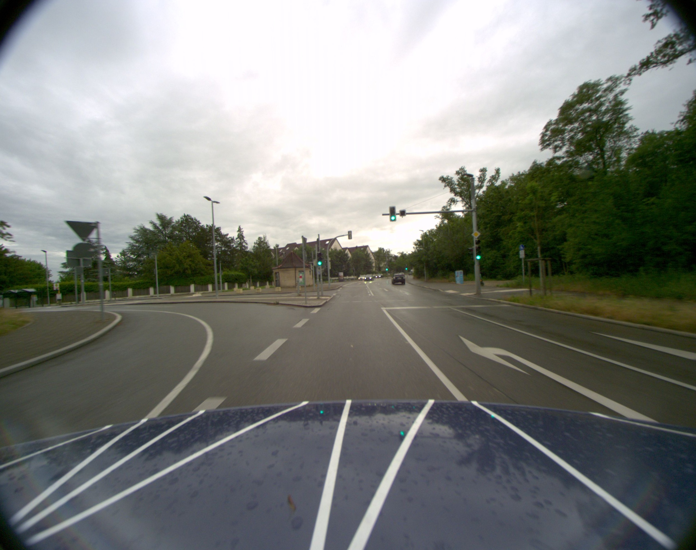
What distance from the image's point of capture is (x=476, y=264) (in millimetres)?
33555

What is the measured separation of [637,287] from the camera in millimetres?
11017

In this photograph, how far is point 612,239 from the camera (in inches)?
537

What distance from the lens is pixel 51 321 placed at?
10.2 meters

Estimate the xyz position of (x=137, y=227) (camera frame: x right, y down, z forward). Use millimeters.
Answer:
(-47031, -11006, 54111)

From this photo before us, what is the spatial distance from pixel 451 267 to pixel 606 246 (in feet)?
78.3

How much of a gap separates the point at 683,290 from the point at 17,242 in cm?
3472

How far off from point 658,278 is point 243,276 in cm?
5021

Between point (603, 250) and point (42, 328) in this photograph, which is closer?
point (42, 328)

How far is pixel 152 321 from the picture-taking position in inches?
400

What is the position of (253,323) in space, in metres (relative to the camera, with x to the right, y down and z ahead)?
(-3.58, 1.71, 9.17)

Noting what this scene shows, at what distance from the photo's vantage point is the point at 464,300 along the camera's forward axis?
14.4 meters

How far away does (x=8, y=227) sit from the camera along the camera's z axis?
16.1 metres

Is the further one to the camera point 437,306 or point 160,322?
point 437,306

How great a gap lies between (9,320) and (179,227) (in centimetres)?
4842

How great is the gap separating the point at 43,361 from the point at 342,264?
6605cm

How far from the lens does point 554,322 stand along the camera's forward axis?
30.4ft

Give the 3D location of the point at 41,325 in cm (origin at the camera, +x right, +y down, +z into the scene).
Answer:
(-1182, 182, 937)

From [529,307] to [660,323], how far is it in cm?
441

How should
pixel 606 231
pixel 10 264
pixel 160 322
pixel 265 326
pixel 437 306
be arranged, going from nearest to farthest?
pixel 265 326 → pixel 160 322 → pixel 437 306 → pixel 606 231 → pixel 10 264

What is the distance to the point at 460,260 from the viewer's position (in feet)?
111

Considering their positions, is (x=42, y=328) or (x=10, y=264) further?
(x=10, y=264)

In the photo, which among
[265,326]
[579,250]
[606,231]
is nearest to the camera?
[265,326]
